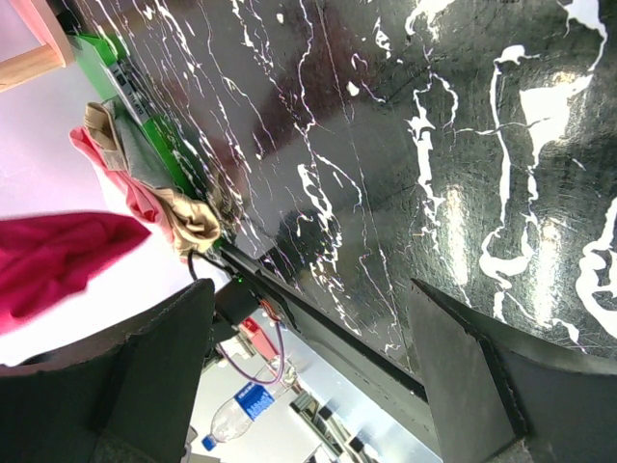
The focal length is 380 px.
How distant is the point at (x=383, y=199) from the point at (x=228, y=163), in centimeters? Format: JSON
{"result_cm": 19.5}
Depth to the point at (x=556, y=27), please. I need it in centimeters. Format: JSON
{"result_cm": 9.6}
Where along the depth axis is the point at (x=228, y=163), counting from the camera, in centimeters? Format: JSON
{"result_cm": 35.1}
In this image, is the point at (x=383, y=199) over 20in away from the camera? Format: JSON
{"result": false}
